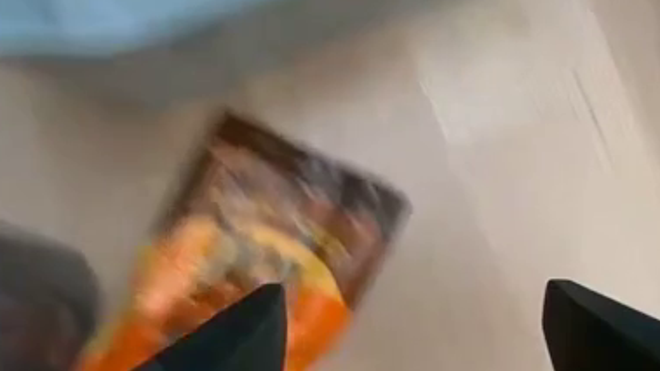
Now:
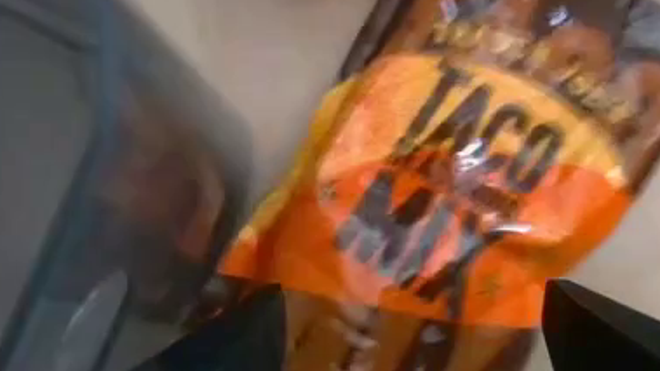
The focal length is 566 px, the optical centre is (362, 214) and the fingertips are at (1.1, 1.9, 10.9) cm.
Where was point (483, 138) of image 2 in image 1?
[256, 277]
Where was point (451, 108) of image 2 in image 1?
[228, 258]
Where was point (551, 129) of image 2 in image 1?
[294, 268]
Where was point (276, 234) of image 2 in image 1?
[114, 349]
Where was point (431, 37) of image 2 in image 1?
[216, 208]
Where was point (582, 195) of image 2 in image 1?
[320, 312]
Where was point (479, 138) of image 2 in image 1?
[253, 277]
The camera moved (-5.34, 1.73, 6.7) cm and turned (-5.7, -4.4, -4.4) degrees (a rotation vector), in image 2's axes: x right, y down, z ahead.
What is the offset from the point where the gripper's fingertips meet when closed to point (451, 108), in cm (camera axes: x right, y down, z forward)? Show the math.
In image 1: (228, 258)
Lens distortion: small
With the camera's turn undone = (228, 258) rotated by (5.7, 4.4, 4.4) degrees = (273, 193)
Parallax in x = 273 - 451 = -178 px
Pixels from centre = 273 - 362 = -89 px
Depth = (focal length × move right - pixels from centre × move ahead) / parallax = (566 × (-5.34) - (-89) × 6.7) / (-178) = (-3022.44 - (-596.3)) / (-178) = -2426.14 / (-178) = 13.6 cm
Right of the camera = (x - centre x) × depth / focal length = (451 - 362) × 13.6 / 566 = 2.1 cm
Down from the camera = (y - centre y) × depth / focal length = (108 - 214) × 13.6 / 566 = -2.5 cm
Offset = (right, down, depth) - fingertips = (2.1, -2.5, 13.6) - (1.1, 1.9, 10.9) = (1.0, -4.4, 2.7) cm
Would the fingertips close on that exact spot? no
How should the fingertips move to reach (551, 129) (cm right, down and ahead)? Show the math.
In image 1: (294, 268)
Lens distortion: small
With the camera's turn undone = (294, 268) rotated by (5.7, 4.4, 4.4) degrees = (336, 208)
Parallax in x = 336 - 551 = -215 px
Pixels from centre = 336 - 362 = -26 px
Depth = (focal length × move right - pixels from centre × move ahead) / parallax = (566 × (-5.34) - (-26) × 6.7) / (-215) = (-3022.44 - (-174.2)) / (-215) = -2848.24 / (-215) = 13.2 cm
Right of the camera = (x - centre x) × depth / focal length = (551 - 362) × 13.2 / 566 = 4.4 cm
Down from the camera = (y - centre y) × depth / focal length = (129 - 214) × 13.2 / 566 = -2.0 cm
Offset = (right, down, depth) - fingertips = (4.4, -2.0, 13.2) - (1.1, 1.9, 10.9) = (3.3, -3.9, 2.3) cm
Would the fingertips close on that exact spot? no
